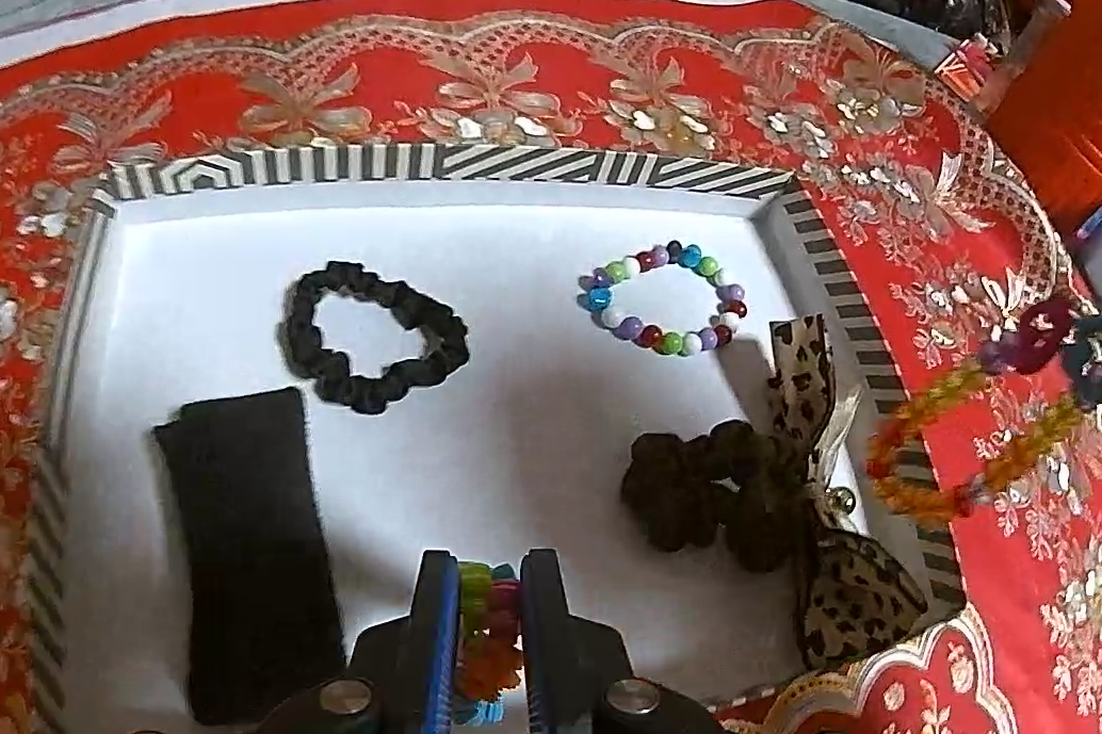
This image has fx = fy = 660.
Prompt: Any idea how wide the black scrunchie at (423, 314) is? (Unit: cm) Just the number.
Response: 6.8

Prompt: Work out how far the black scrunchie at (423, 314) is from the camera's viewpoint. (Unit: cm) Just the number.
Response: 25.3

